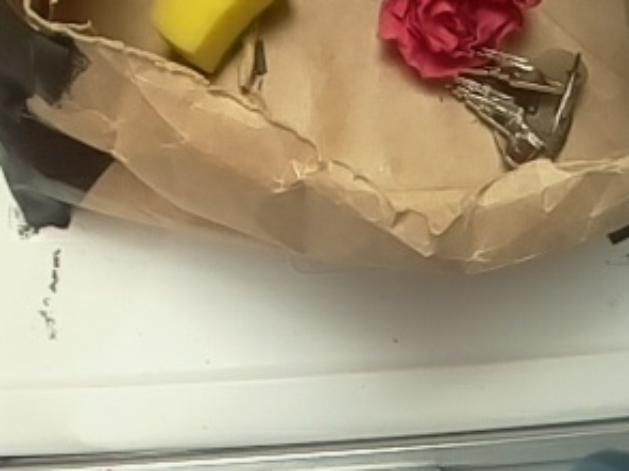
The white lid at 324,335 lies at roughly 11 in from the camera.
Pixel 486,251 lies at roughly 7 in from the camera.
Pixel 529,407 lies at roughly 11 in from the camera.
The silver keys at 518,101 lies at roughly 12 in from the camera.
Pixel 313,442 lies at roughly 11 in from the camera.
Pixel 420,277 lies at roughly 11 in from the camera.
